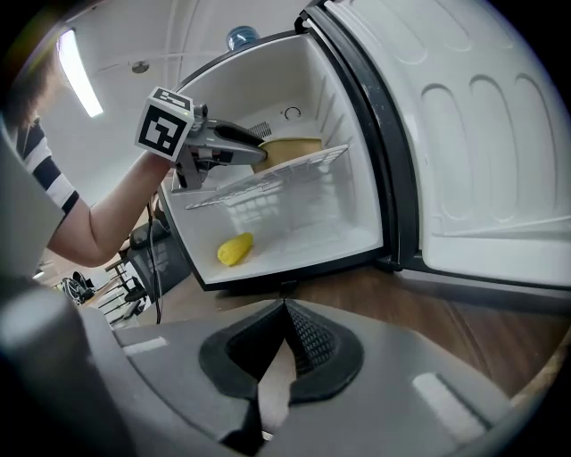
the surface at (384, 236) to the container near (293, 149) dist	221 millimeters.
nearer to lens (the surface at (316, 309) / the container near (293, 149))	The surface at (316, 309).
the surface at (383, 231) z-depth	194 millimeters.
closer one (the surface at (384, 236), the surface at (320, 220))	The surface at (384, 236).
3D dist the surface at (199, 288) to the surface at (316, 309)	411 millimeters.
